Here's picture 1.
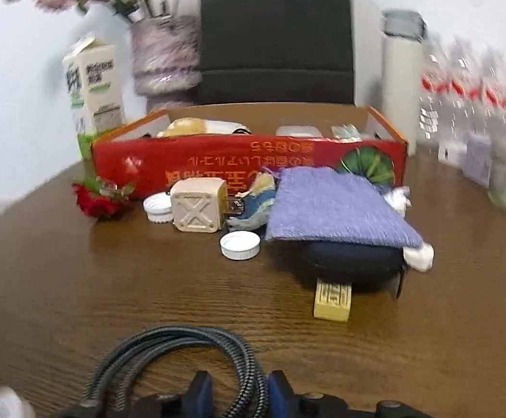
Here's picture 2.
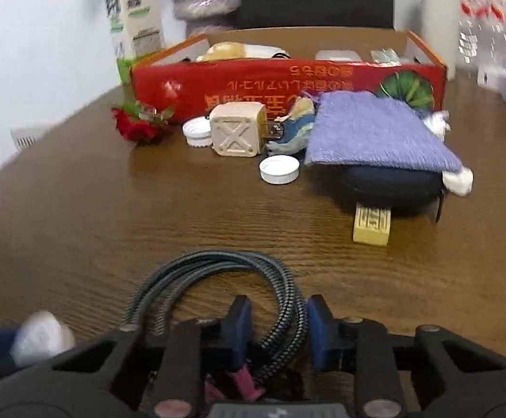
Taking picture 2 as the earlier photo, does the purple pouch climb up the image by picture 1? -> no
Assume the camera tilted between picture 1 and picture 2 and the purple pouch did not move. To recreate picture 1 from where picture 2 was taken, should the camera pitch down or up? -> up
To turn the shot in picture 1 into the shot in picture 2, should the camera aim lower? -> yes
